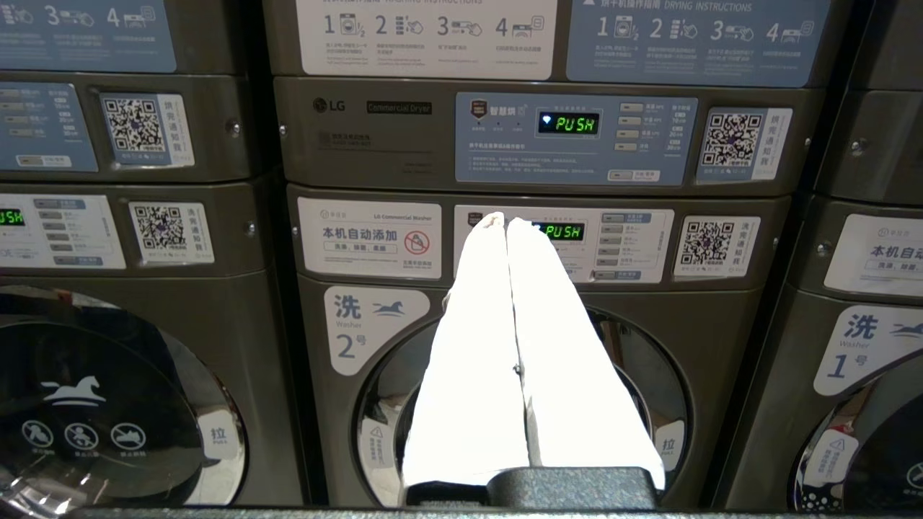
**Which way should the dryer drum slide to reach the farther side edge of the photo, right or left?
1: left 2: right**
2

**If this image were projected onto a see-through screen, is the dryer drum on the right or left for viewers behind the screen?
1: left 2: right**
2

**If the robot finishes with the QR-code sticker located at [171, 224] and moves on to the display, is its sideways motion in the image to the left or right?
1: left 2: right**
2

**Looking from the camera, on which side of the QR-code sticker located at [171, 224] would you find the display, right or left?
1: right 2: left**
1

